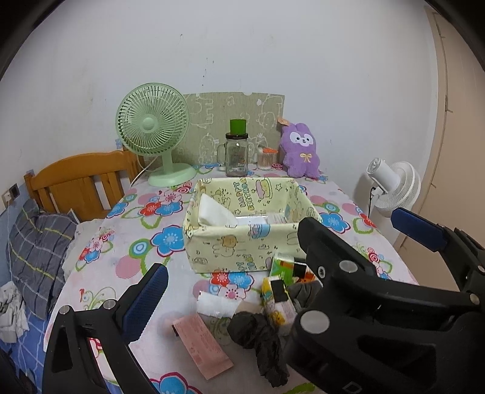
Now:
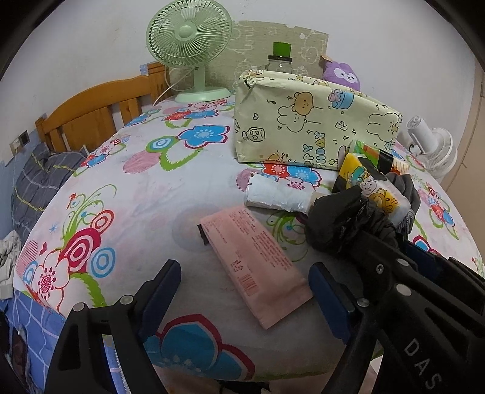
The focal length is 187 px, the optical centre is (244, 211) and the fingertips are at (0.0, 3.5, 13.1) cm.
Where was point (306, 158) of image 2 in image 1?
[240, 269]
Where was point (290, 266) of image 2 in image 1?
[220, 350]
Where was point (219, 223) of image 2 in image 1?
[182, 325]
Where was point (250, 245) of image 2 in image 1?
[199, 339]
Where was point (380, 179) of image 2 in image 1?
[280, 300]
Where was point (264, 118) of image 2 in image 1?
[204, 252]
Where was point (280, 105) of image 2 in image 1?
[213, 244]
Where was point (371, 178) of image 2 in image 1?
[273, 301]
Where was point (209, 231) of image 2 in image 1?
[178, 329]
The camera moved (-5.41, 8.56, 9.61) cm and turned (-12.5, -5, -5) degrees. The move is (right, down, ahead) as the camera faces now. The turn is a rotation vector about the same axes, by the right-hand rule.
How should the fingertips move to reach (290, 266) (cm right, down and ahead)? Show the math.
Match in image 1: (220, 350)
Lens distortion: too large to triangulate
Depth ≈ 11.2 cm
Right of the camera ≈ 2.9 cm
Down from the camera ≈ 3.4 cm
Offset = (right, down, depth) - fingertips = (2.9, 3.4, 11.2) - (0.0, 3.5, 13.1) = (2.9, -0.1, -1.9) cm
Between the fingers? maybe
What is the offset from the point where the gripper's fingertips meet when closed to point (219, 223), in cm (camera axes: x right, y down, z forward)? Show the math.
Match in image 1: (182, 325)
Lens distortion: too large to triangulate
Depth ≈ 13.6 cm
Right of the camera = (x - centre x) × depth / focal length = (219 - 244) × 13.6 / 187 = -1.8 cm
Down from the camera = (y - centre y) × depth / focal length = (223 - 211) × 13.6 / 187 = 0.9 cm
Offset = (right, down, depth) - fingertips = (-1.8, 0.9, 13.6) - (0.0, 3.5, 13.1) = (-1.8, -2.6, 0.5) cm
Between the fingers? no
